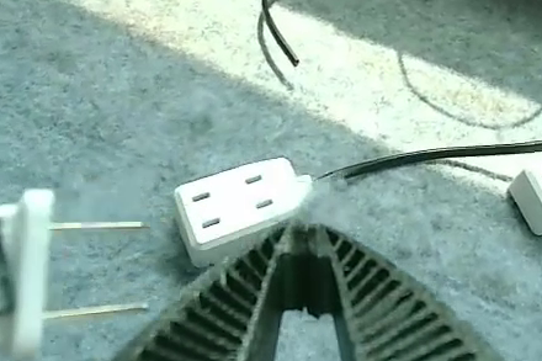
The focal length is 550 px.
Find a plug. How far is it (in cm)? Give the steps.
Location: (234, 203)
Endpoints: (180, 229), (311, 186)
Apparent span = sqrt((311 - 180)^2 + (229 - 186)^2) = 138 px
Physical span: about 5.6 cm
Distance from the camera = focal length * physical span / apparent span = 550 * 5.6 / 138 = 22.3 cm
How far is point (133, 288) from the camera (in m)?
0.210
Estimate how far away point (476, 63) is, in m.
0.327
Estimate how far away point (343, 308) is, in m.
0.100
